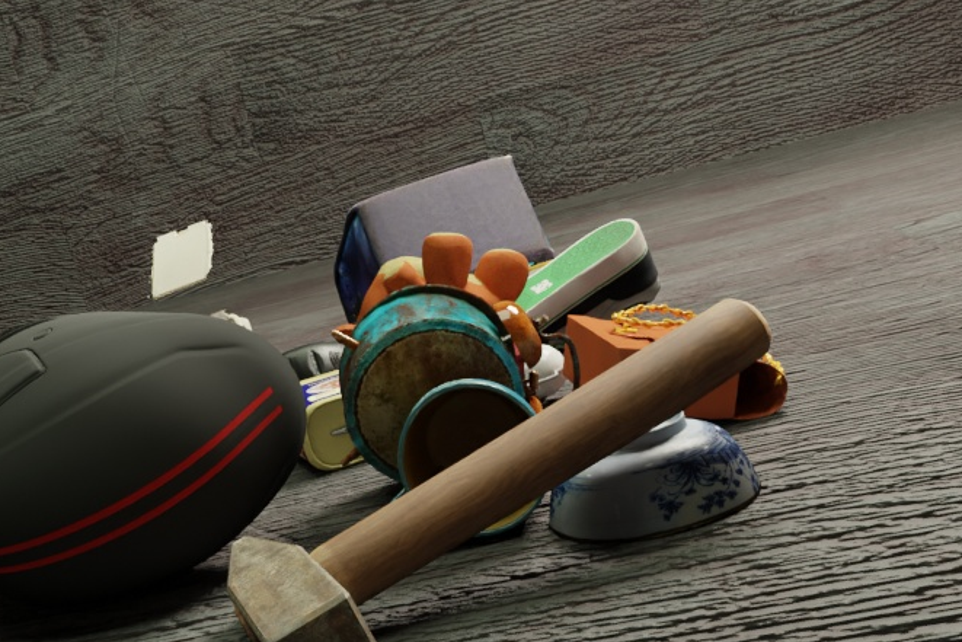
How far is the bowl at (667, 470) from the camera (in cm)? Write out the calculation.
Opposite edges: (563, 537), (731, 435)
Real size ~ 10.4 cm
Size in the image = sqrt((731 - 563)**2 + (537 - 435)**2) = 197 px
Focal length ~ 1340 px
Depth = focal length * real size / size in the image = 1340 * 10.4 / 197 = 70.7 cm
